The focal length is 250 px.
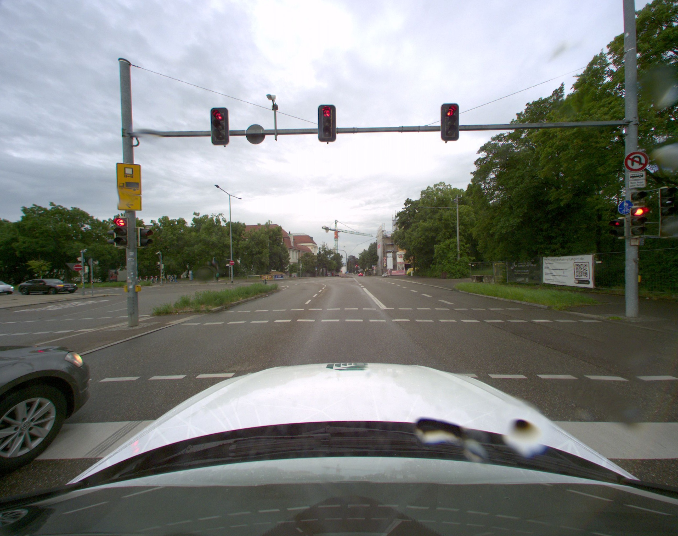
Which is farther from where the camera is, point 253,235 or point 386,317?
point 253,235

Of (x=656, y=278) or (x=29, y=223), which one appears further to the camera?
(x=29, y=223)

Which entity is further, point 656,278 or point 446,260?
point 446,260

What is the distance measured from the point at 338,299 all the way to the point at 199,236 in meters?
46.4

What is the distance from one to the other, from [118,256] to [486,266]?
6861 centimetres

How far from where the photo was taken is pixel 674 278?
10.2 metres

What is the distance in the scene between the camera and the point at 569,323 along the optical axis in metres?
7.07

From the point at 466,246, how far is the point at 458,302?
107 ft

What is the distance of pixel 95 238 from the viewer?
46.8 metres

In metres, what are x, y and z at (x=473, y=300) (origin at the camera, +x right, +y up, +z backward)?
(6.34, -1.62, -12.43)

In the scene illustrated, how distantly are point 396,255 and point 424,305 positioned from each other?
6695 centimetres

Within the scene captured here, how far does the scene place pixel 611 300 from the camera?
10163 millimetres

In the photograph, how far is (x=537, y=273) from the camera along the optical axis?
17282mm

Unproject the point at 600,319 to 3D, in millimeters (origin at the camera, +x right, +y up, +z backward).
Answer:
(7632, -1557, -7525)

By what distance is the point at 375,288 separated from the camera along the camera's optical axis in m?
19.6

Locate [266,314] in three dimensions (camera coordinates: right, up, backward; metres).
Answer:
(-2.63, -1.63, -8.67)

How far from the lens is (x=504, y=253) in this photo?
18.2 metres

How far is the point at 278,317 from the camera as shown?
8.06 metres

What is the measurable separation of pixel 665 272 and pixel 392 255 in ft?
200

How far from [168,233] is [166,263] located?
19.5 ft

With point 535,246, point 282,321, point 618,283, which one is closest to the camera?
point 282,321

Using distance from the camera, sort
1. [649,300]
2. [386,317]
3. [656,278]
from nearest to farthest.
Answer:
[386,317]
[649,300]
[656,278]

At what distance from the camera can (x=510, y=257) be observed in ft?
60.6
